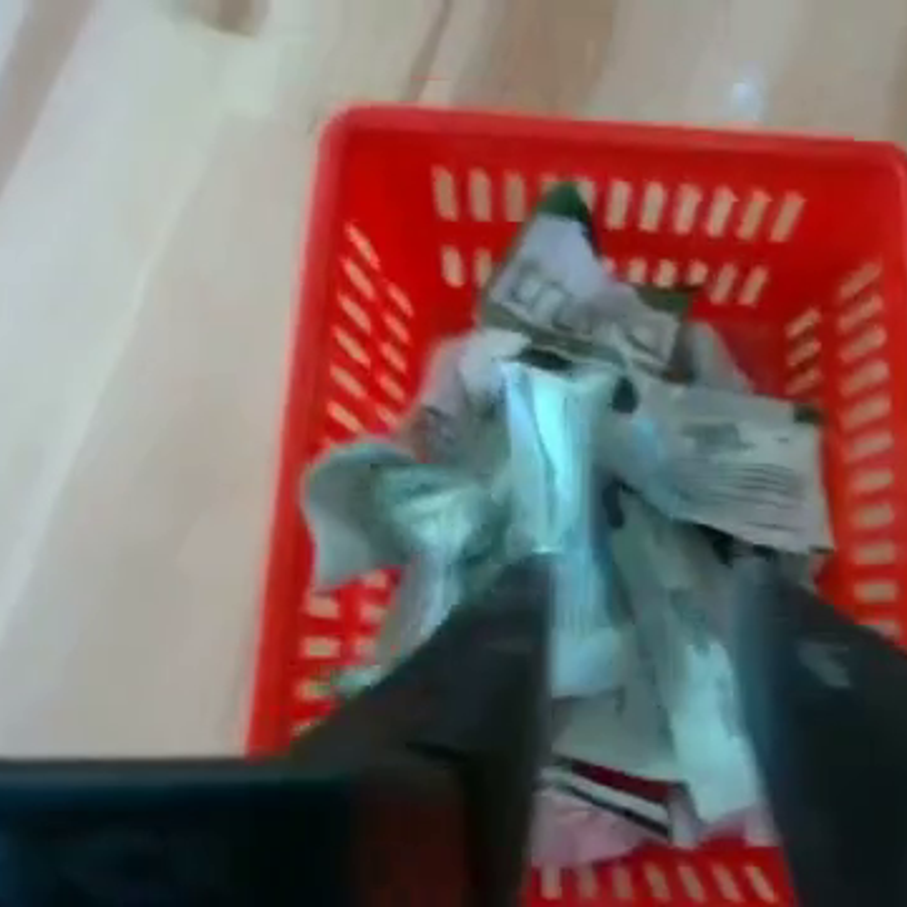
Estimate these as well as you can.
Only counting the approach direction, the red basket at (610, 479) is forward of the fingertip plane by 0.05 meters.
